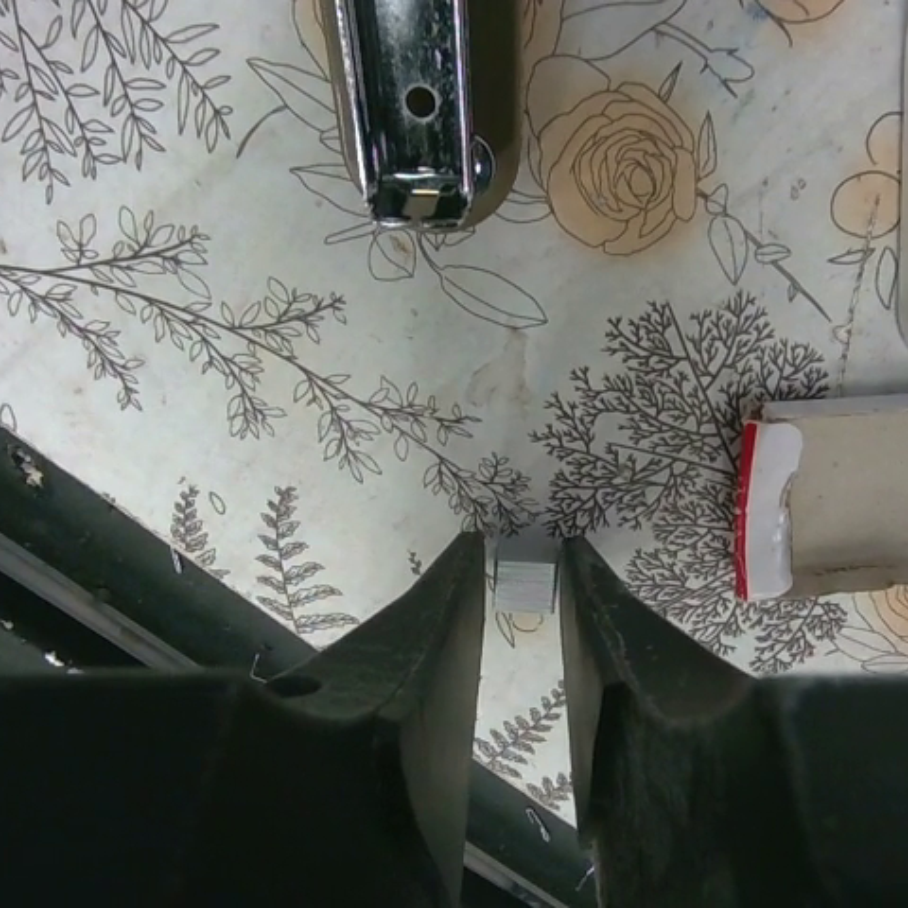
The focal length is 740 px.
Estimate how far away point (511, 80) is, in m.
0.102
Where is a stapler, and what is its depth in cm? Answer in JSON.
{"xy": [424, 76], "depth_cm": 9.7}
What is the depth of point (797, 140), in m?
0.121
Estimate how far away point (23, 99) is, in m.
0.122
